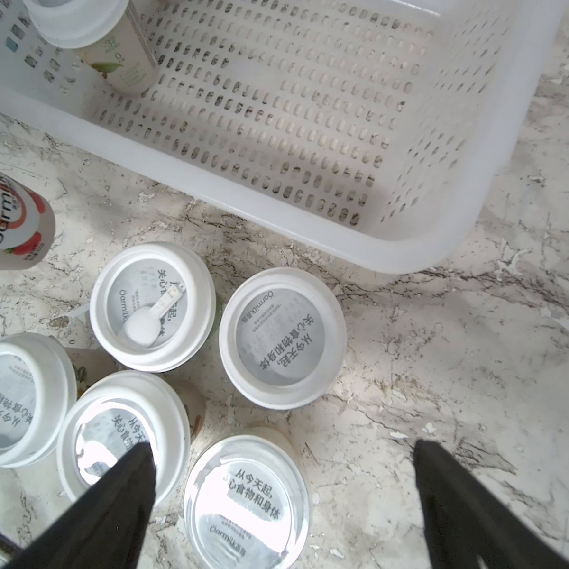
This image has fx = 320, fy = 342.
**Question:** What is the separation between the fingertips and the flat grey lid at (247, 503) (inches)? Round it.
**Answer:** 4in

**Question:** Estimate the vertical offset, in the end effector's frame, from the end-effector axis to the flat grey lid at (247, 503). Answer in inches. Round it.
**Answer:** down: 4in

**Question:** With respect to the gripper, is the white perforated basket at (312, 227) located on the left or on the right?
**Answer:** right

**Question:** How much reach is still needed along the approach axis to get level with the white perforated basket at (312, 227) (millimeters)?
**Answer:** 80mm

